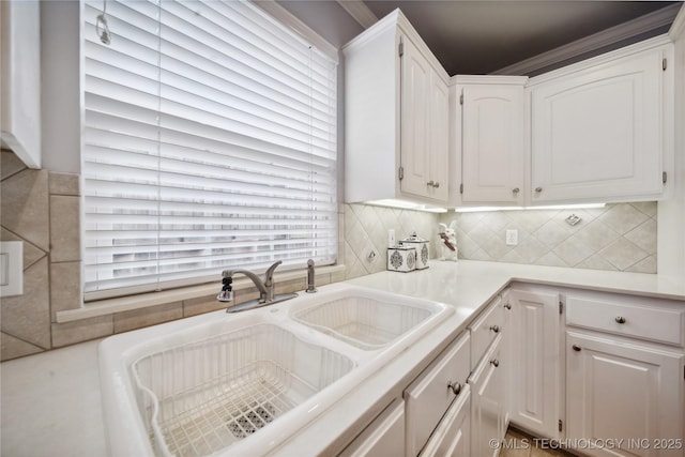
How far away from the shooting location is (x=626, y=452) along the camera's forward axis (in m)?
1.18

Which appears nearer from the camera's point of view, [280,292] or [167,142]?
[167,142]

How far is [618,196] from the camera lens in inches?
57.0

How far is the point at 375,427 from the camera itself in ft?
1.55

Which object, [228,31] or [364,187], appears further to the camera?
[364,187]

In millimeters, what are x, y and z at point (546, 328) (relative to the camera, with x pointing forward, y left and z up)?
(1351, -1077, -526)

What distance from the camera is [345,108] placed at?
146cm

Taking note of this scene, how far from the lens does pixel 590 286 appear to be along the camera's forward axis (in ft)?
4.06

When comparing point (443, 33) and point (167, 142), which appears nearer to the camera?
point (167, 142)

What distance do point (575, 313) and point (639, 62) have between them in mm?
1419

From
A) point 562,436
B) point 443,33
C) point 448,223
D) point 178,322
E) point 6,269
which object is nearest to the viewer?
point 6,269

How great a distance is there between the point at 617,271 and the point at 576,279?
54 cm

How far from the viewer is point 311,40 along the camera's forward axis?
1252 mm

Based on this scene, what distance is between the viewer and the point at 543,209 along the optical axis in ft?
6.13

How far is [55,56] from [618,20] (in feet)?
9.27

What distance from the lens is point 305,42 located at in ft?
4.06

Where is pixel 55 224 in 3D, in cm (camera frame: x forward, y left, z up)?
(63, 71, 1)

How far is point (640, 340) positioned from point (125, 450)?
5.97ft

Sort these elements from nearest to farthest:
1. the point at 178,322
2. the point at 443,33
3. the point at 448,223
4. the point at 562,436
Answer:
the point at 178,322
the point at 562,436
the point at 443,33
the point at 448,223

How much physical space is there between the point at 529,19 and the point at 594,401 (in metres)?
2.21

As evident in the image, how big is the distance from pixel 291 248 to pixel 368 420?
84 cm

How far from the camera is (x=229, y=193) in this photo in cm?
96

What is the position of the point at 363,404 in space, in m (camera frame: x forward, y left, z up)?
(0.43, -0.04, -0.30)
